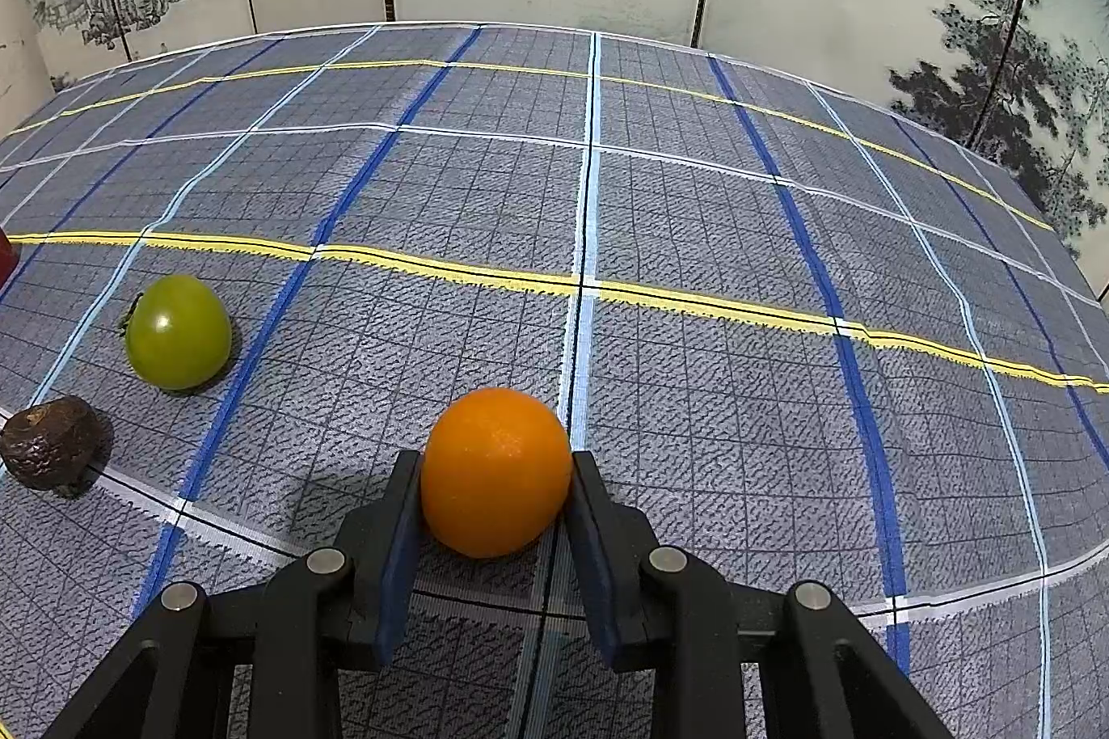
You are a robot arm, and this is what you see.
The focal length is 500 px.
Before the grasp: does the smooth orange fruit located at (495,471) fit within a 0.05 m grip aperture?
yes
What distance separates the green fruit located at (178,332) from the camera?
0.128 m
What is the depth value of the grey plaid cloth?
0.211 m
